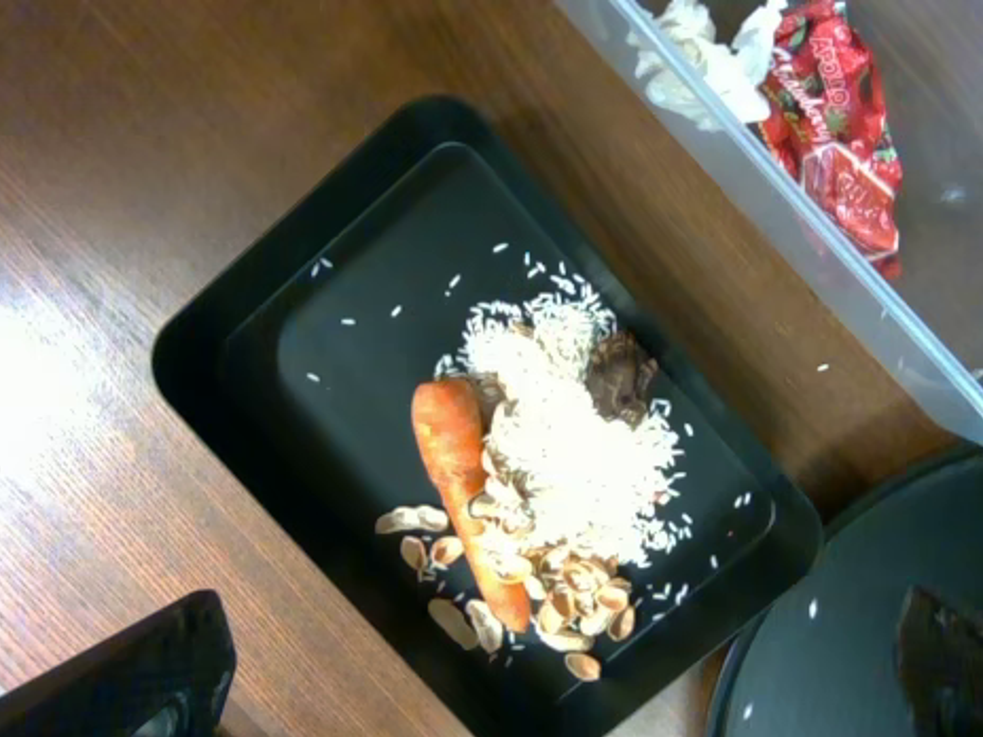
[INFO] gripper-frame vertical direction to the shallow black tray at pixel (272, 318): Down.
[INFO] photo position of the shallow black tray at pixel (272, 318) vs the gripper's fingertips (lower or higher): Higher.
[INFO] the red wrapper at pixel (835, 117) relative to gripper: Right 0.12 m, up 0.04 m, forward 0.26 m.
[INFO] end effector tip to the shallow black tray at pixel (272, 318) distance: 0.29 m.
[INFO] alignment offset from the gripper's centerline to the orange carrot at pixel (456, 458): Left 0.05 m, down 0.10 m.
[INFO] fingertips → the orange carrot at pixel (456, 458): 0.23 m.
